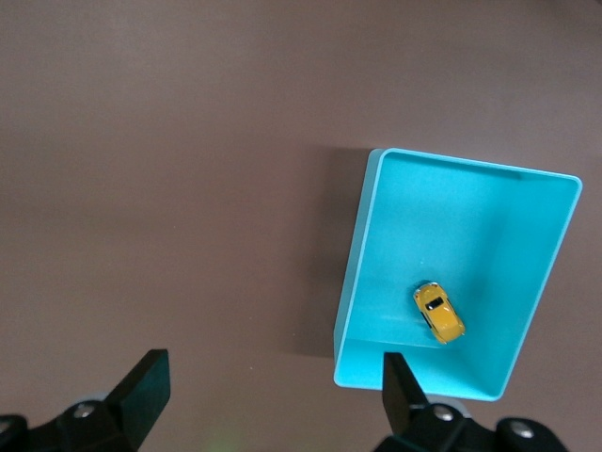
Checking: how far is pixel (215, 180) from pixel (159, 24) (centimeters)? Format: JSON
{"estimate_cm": 20.1}

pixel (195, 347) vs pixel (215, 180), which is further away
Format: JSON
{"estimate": "pixel (195, 347)"}

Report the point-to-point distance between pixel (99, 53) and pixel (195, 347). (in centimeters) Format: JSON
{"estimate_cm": 43.4}

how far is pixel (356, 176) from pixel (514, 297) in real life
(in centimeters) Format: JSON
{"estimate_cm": 26.6}

